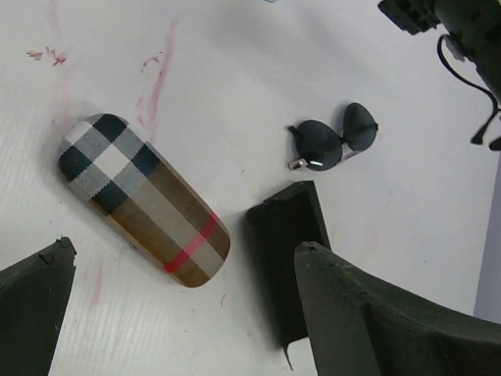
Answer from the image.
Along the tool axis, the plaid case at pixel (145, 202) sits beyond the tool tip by 9.7 cm.
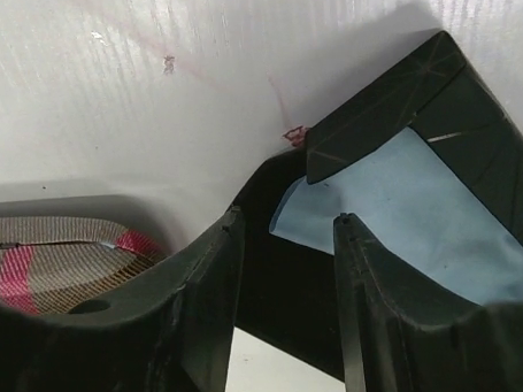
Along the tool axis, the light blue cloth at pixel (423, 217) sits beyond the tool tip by 0.6 cm.
